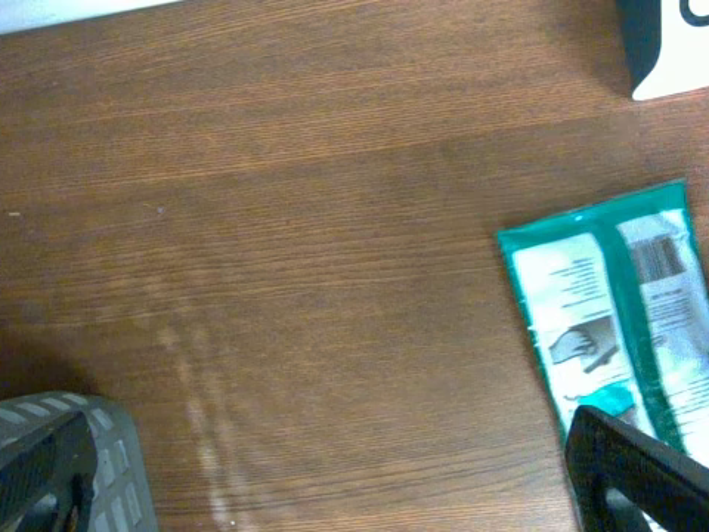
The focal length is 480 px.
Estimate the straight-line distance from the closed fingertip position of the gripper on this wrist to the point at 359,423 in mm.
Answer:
291

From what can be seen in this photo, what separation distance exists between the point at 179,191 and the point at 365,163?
0.152 meters

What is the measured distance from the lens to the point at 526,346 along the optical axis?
37.1cm

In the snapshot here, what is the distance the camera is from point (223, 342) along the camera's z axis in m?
0.378

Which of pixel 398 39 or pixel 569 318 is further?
pixel 398 39

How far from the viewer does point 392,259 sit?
37.7 centimetres

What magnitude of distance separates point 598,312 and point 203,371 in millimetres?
303

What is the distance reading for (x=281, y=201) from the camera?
38.1cm

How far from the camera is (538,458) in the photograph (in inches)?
14.46

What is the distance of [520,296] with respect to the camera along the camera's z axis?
0.358m

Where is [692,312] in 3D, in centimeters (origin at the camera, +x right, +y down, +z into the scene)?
(24.6, 3.4, 35.8)

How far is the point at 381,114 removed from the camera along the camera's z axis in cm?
38.1

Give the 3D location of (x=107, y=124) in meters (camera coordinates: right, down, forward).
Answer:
(-0.206, -0.117, 0.388)

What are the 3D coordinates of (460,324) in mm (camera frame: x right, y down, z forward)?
(81, 45, 373)

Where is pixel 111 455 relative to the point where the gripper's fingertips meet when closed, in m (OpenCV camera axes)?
(-0.158, 0.094, 0.218)

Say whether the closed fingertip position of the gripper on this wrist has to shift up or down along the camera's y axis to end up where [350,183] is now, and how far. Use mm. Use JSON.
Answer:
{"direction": "up", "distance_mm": 99}

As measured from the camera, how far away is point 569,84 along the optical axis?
1.239 ft

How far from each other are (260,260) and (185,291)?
0.066 meters

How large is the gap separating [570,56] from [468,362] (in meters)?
0.251

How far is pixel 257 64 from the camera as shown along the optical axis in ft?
1.267

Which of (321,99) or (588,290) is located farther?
(321,99)

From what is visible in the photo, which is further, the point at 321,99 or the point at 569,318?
the point at 321,99

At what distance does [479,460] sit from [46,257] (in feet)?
1.259

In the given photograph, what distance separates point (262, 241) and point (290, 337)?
0.260 ft

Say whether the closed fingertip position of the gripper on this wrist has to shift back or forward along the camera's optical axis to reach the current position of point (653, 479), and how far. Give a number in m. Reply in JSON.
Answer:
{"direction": "back", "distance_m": 0.022}
